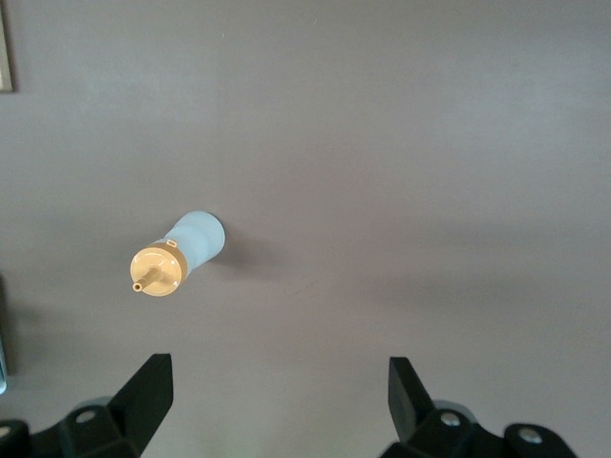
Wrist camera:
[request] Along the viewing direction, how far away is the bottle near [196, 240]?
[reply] 16.6 inches
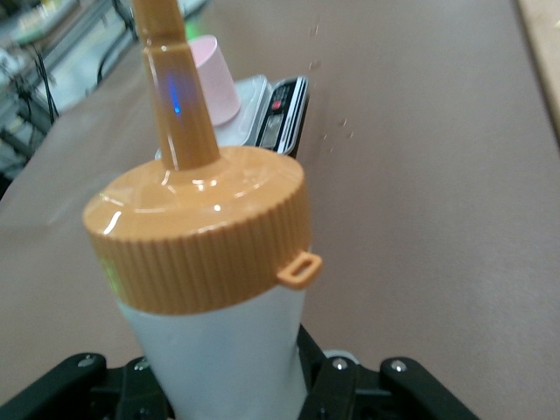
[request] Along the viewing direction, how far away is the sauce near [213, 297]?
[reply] 2.6 inches
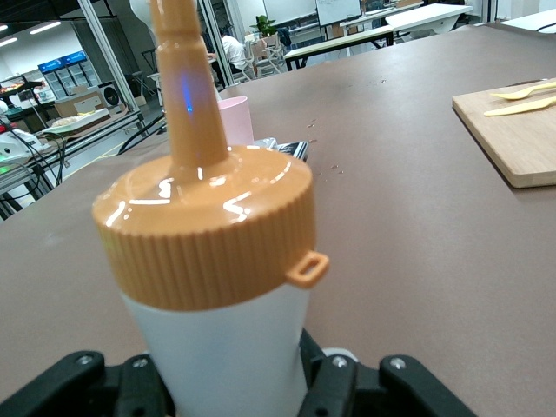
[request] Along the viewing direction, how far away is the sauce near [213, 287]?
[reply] 2.6 inches
